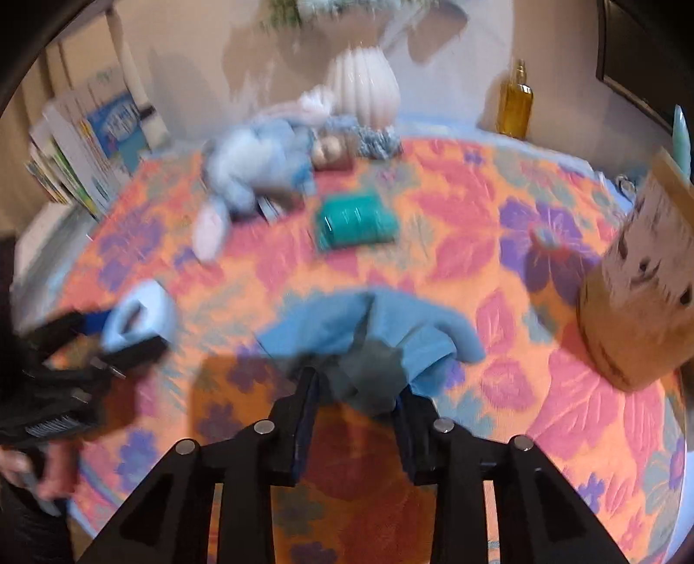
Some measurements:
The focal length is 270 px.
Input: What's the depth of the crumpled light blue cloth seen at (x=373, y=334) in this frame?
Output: about 10.6 centimetres
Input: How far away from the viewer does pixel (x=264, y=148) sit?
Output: about 17.2 centimetres
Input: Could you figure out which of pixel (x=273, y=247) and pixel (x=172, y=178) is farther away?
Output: pixel (x=172, y=178)
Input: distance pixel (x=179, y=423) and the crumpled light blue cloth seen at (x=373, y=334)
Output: about 12.2 centimetres
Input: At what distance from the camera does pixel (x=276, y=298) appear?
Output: about 16.1 centimetres
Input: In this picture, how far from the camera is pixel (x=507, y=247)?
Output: about 16.4 centimetres
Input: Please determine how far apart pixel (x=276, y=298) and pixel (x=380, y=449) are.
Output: about 10.6 centimetres
